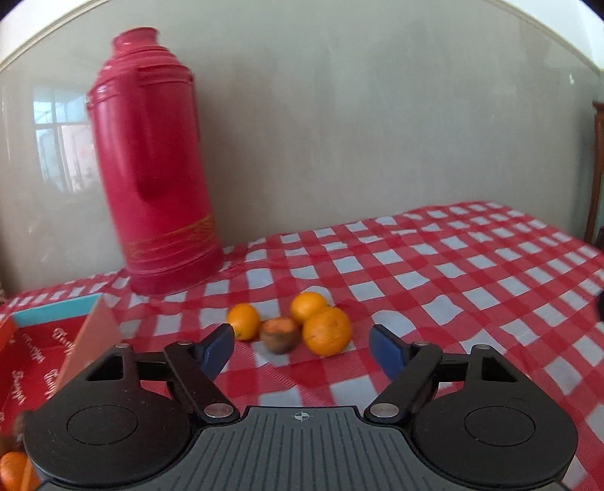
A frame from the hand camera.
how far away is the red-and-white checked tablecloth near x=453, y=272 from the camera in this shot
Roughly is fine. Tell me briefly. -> About 29 cm.
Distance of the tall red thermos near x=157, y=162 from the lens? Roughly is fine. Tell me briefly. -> 27 cm, roughly.
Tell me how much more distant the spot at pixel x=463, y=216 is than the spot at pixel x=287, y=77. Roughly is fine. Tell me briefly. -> 7 cm farther.
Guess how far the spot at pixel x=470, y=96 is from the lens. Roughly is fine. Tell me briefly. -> 43 cm.
